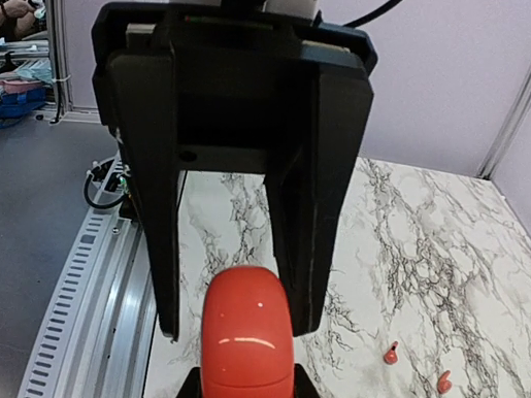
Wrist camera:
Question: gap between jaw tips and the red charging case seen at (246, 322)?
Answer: about 1.4 inches

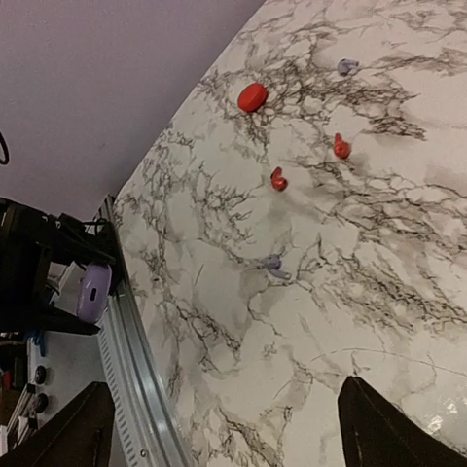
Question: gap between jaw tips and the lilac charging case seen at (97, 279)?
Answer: about 6.4 inches

